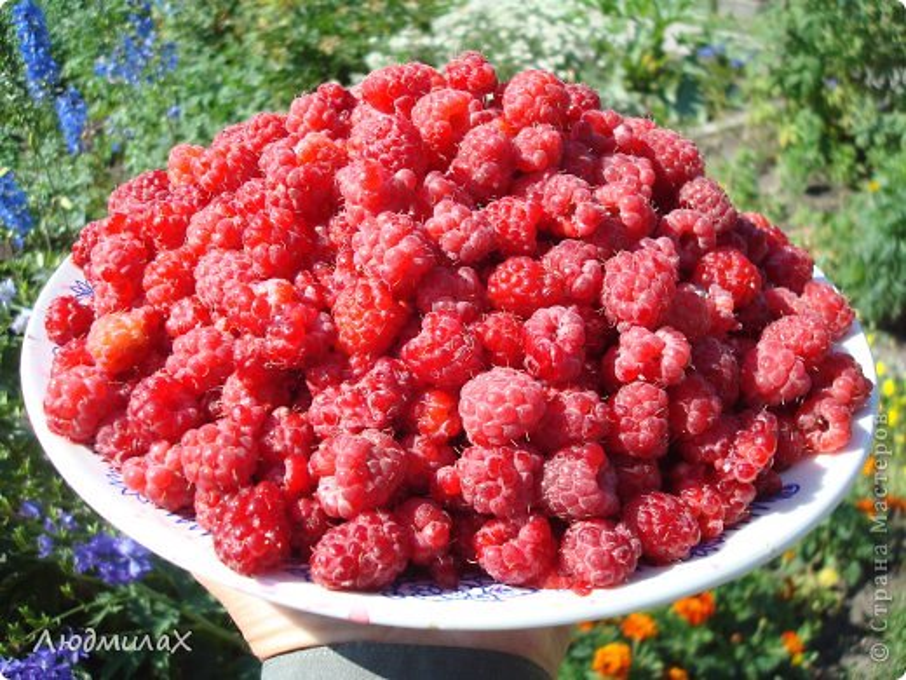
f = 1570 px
depth from camera for the spot at pixel (230, 147) Roughly 45.2 cm from the viewpoint.
What's the range from the camera to the pile of raspberries? Somewhere near 40.5 cm.
What's the camera's distance to the white ceramic plate? That's 39.5 cm.
The raspberry @ (361, 553) is less than 51 cm from camera, true? Yes.
Tell me if the spot at pixel (208, 391) is beyond 29 cm from the camera. Yes.
